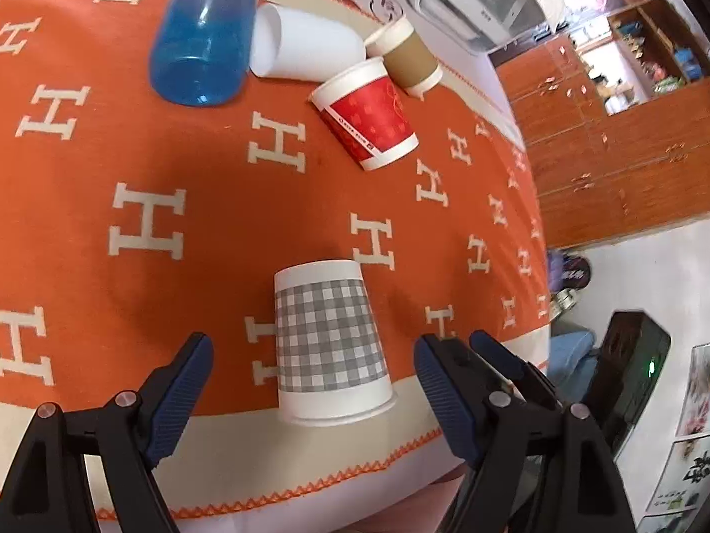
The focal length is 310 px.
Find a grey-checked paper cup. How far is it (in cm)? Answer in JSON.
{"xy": [330, 343], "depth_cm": 15.3}
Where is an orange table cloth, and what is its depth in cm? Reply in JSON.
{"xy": [203, 156], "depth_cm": 19.4}
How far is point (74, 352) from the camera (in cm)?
13.0
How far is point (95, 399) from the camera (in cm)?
13.1
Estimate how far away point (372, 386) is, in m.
0.148
